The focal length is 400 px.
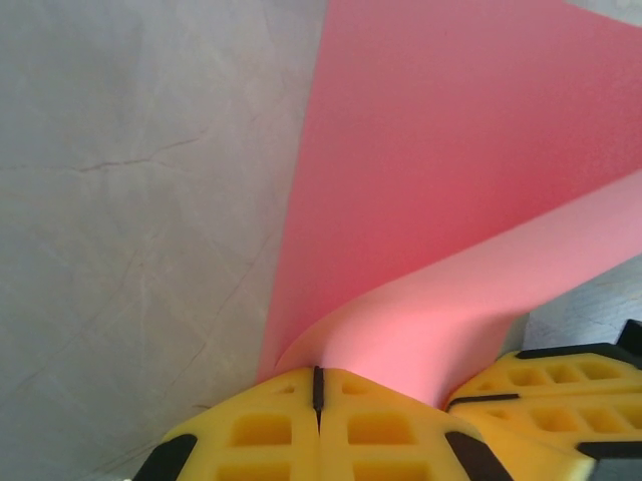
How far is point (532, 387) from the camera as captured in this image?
0.13 meters

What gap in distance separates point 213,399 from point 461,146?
8.1 cm

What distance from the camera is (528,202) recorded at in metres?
0.12

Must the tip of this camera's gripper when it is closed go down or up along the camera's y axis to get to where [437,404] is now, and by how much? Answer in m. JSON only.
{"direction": "down", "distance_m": 0.020}

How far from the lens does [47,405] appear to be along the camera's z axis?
2.41 inches

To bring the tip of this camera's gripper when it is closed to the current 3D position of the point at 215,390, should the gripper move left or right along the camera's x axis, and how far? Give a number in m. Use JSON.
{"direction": "left", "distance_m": 0.021}

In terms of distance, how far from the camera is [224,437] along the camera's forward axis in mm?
63

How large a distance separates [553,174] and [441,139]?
2.26 inches

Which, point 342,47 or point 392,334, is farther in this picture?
point 392,334

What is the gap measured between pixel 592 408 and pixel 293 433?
102 millimetres

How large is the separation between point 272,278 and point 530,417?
0.308 feet

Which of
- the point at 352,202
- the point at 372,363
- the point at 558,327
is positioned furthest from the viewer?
the point at 558,327

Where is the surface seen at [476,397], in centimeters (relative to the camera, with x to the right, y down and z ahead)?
(5.3, 5.1, 12.9)

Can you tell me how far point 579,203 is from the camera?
13.9 centimetres

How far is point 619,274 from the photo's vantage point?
198mm

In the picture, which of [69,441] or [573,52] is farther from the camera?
[573,52]

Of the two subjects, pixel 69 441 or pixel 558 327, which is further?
pixel 558 327

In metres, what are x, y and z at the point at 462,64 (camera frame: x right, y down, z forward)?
(0.033, -0.040, 0.088)

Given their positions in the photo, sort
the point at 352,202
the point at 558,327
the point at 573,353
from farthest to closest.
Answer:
the point at 558,327
the point at 573,353
the point at 352,202

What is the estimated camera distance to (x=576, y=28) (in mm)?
106

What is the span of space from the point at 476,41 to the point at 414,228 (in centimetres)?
4.4

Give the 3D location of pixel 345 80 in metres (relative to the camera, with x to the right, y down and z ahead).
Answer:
(0.006, -0.030, 0.072)

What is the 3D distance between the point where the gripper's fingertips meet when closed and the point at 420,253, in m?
0.04

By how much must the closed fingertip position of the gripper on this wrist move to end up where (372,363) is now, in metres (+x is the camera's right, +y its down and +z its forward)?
(0.014, -0.003, 0.012)

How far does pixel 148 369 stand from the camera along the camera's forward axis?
0.226 ft

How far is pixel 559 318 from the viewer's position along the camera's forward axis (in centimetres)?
17.0

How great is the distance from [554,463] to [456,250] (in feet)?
0.20
